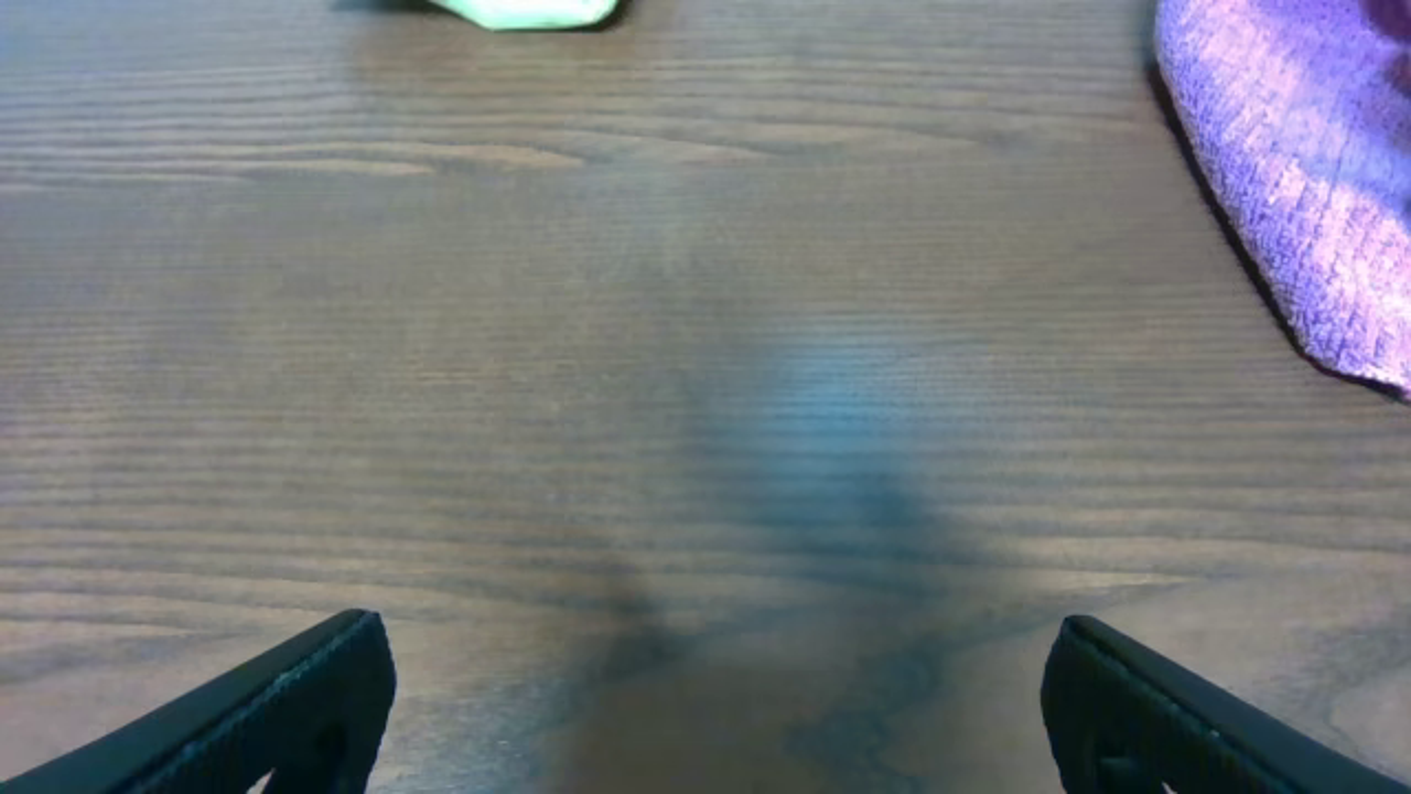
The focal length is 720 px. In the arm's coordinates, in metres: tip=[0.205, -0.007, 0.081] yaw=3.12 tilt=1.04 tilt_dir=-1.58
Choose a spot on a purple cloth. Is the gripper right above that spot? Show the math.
Purple cloth: at (1301, 179)
Going straight down, the gripper lands at: (712, 750)
Gap right in the image ≈ 0.210 m
Gap up in the image ≈ 0.183 m
Image right, in the arm's axes = (cos(yaw), sin(yaw)) = (cos(3.12), sin(3.12)) = (-1.000, 0.022)
Image up, in the arm's axes = (-sin(yaw), cos(yaw)) = (-0.022, -1.000)
Move = gap right * image right + gap up * image up = 0.210 * (-1.000, 0.022) + 0.183 * (-0.022, -1.000) = (-0.214, -0.178) m
New position = tip + move = (0.205, -0.007) + (-0.214, -0.178) = (-0.009, -0.185) m
Distance to move = sqrt((-0.214)^2 + (-0.178)^2) = 0.278 m
Lined up (within 0.02 m)? 0.278 >= 0.02, so no
